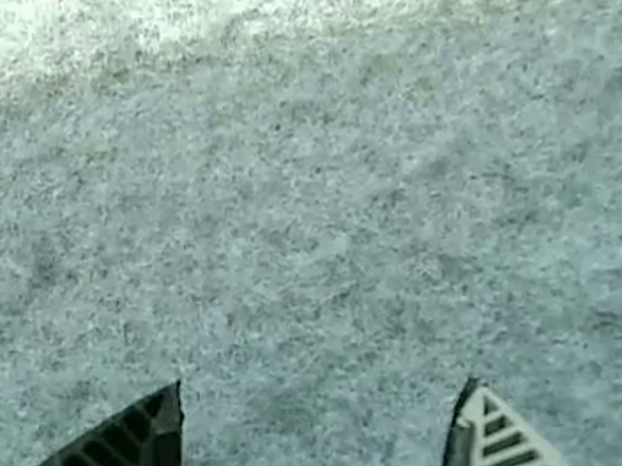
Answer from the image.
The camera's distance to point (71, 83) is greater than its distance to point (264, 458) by 1.4 inches.
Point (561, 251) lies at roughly 6.3 inches from the camera.
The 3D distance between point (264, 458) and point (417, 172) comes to 2.6 inches.
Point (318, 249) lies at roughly 6.5 inches from the camera.
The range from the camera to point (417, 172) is 6.6 inches.
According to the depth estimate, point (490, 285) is 6.3 inches from the camera.
